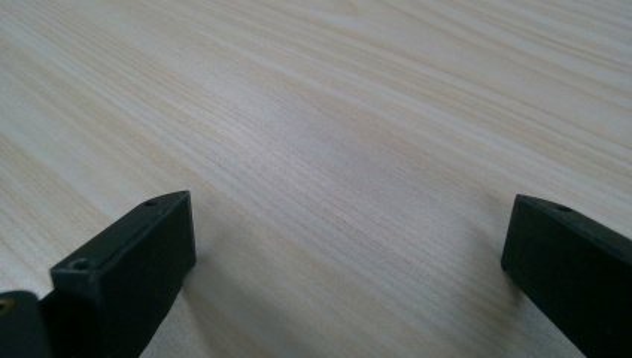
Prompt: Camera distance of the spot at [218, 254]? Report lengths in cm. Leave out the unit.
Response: 9.9

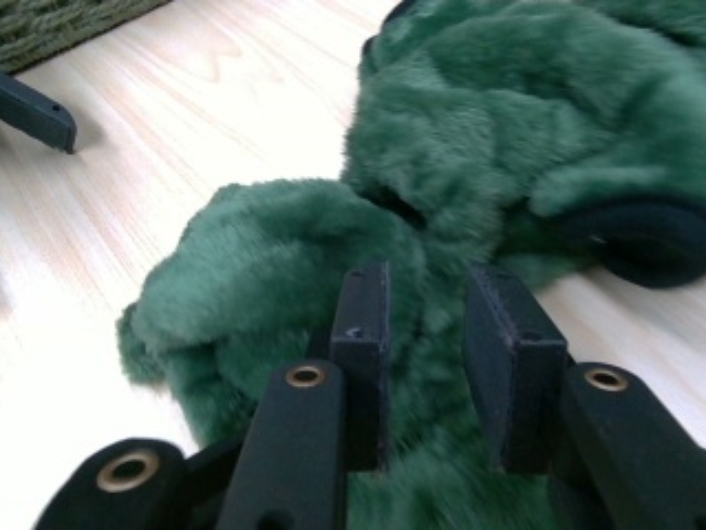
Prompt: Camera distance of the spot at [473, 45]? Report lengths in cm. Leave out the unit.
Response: 15.0

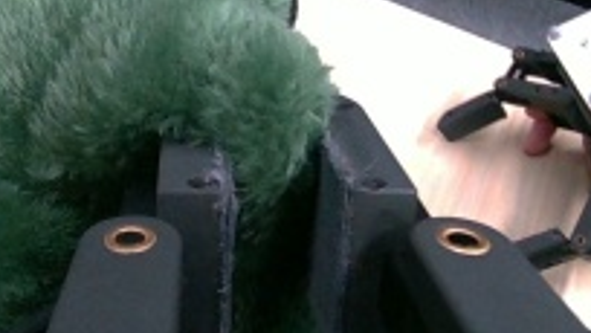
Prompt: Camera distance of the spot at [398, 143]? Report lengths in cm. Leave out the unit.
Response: 43.1

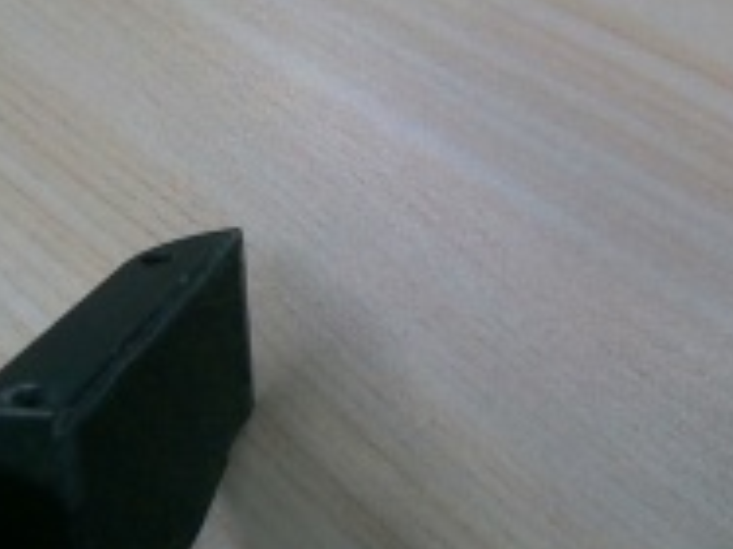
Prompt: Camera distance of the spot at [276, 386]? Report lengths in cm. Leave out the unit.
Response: 10.9

